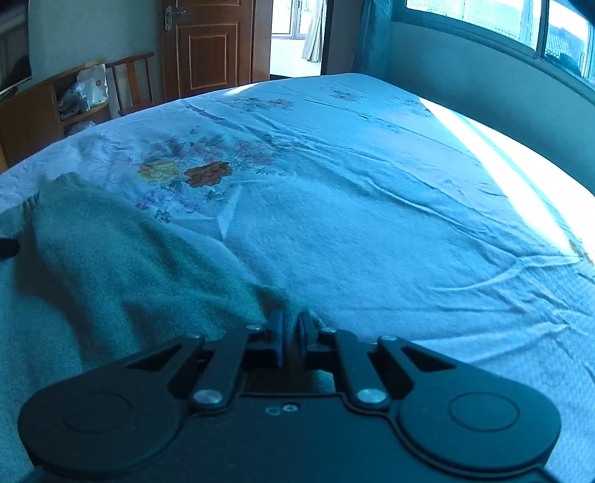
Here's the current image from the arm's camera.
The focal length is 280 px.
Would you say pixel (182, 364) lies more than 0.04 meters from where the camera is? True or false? True.
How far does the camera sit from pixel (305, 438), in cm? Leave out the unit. 4.5
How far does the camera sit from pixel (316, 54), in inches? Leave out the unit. 112.0
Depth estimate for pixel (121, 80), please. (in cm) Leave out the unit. 133.3
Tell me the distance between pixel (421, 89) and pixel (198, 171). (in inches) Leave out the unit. 55.2
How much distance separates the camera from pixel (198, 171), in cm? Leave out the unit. 33.9
